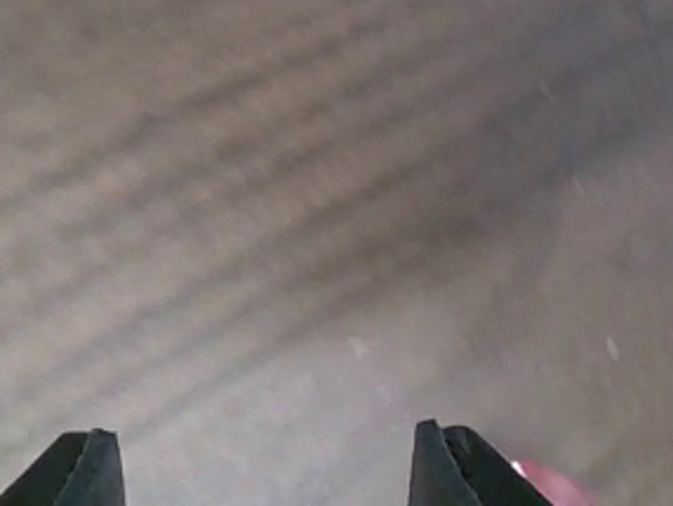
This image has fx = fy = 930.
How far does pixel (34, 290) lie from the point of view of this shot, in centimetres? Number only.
19.5

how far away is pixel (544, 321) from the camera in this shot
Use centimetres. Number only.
26.6

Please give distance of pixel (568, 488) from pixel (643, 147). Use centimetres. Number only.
10.2

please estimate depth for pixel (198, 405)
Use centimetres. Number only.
21.5

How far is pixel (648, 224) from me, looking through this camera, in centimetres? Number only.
28.5

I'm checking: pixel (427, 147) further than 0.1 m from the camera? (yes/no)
Yes

